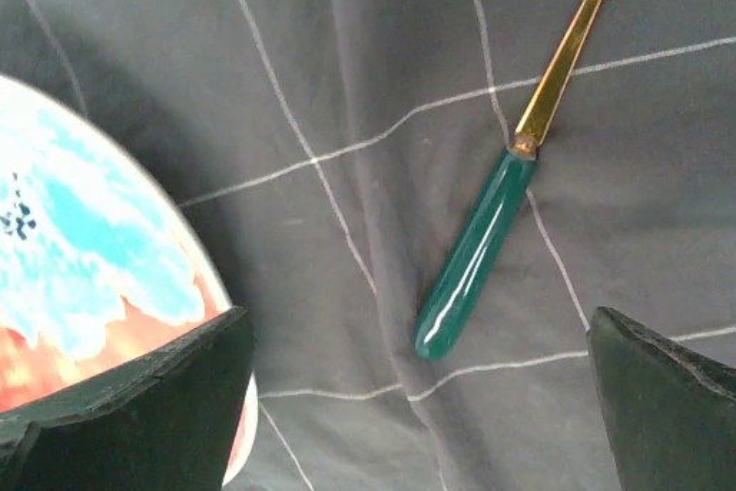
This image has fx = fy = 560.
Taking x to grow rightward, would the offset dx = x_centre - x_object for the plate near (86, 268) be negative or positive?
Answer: positive
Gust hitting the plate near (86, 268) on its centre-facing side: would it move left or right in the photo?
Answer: left
